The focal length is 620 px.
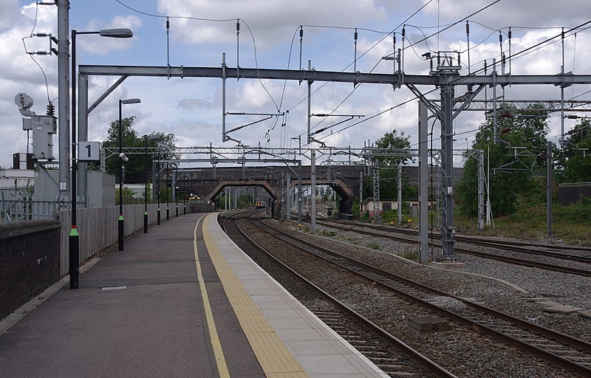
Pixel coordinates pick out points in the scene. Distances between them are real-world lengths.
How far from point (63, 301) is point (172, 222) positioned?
42866 millimetres

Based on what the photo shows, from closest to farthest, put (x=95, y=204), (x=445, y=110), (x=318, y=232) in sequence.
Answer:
(x=445, y=110) < (x=95, y=204) < (x=318, y=232)

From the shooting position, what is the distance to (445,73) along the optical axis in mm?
21812

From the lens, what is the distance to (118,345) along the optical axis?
340 inches

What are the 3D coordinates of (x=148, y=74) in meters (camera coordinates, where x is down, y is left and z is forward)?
(-3.99, 5.09, 21.39)

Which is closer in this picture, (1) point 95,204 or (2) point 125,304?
(2) point 125,304

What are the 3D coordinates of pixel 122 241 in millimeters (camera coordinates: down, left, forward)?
(2215, 7369, 26219)

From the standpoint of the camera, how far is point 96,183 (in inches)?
1096

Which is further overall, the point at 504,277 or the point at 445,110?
the point at 445,110

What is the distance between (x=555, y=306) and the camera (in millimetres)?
12656

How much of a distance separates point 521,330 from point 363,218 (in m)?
63.0

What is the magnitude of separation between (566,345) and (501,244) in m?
22.5

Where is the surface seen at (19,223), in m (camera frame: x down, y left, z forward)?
(0.63, 5.09, 11.37)

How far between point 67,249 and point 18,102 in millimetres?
5877

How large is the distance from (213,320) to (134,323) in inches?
51.3

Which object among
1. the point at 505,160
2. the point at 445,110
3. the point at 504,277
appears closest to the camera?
the point at 504,277

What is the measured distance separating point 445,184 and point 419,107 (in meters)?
2.94

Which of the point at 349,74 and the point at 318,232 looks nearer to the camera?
the point at 349,74

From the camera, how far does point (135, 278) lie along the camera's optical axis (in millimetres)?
16688

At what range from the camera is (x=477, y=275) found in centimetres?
1795

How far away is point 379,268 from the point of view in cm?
2158

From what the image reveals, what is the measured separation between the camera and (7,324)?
9.87 metres

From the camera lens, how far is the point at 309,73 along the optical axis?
2202cm
